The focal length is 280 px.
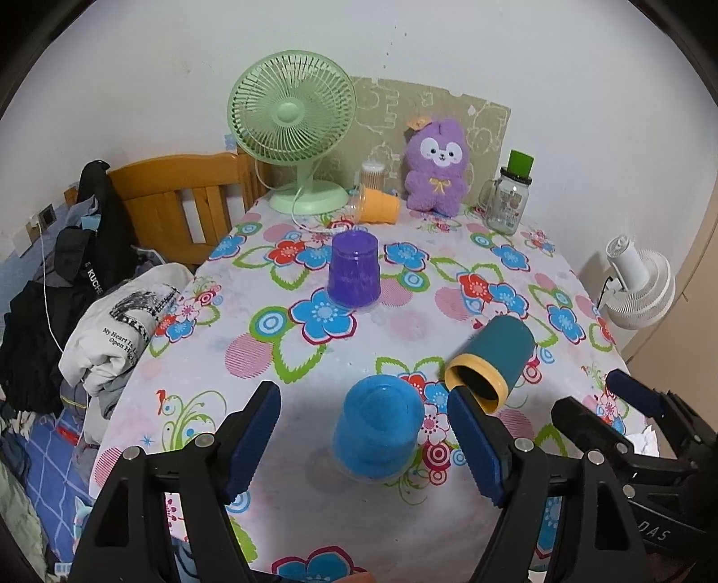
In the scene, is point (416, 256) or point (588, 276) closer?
point (416, 256)

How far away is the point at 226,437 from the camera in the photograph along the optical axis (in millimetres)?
74

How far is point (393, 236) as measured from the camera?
0.48m

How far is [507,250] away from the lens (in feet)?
1.60

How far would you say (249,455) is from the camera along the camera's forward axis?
0.250ft

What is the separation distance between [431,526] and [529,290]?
38.6cm

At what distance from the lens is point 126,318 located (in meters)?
0.38

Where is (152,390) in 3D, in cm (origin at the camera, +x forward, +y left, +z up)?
(23.4, 23.3, -8.8)

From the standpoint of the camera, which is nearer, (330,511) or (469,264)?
(330,511)

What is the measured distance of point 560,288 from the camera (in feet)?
1.38

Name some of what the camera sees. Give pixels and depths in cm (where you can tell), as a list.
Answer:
- toothpick holder (374, 177): 57.7 cm
- green lid (520, 163): 42.9 cm
- white fan (637, 287)
- orange cup (377, 206): 47.0 cm
- green fan (294, 121): 35.3 cm
- purple cup (355, 276): 31.0 cm

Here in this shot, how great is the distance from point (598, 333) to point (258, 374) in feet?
1.70

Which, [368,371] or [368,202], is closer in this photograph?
[368,371]

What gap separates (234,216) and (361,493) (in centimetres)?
75.7

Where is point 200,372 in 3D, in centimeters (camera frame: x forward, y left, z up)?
(26.1, 17.6, -6.6)

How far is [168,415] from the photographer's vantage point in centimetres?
21.9

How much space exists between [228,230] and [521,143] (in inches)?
32.70

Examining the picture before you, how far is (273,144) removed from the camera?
0.39 meters
